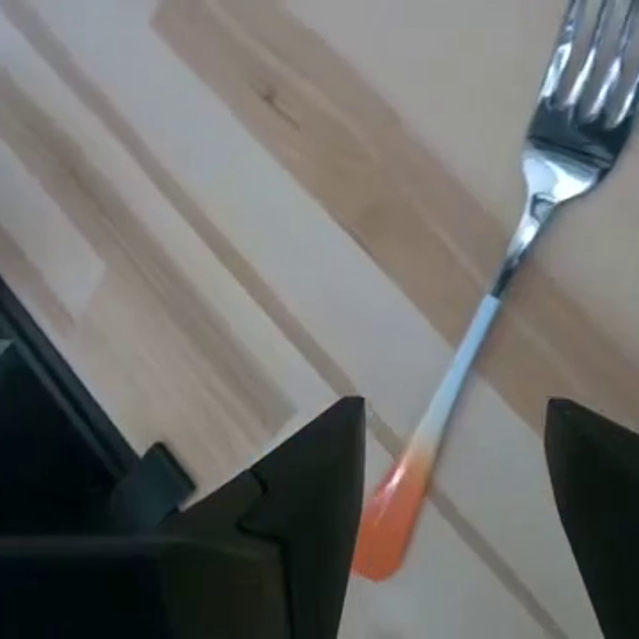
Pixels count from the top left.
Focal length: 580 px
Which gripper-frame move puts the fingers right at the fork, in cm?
right by 3.4 / up by 5.0 / forward by 5.8

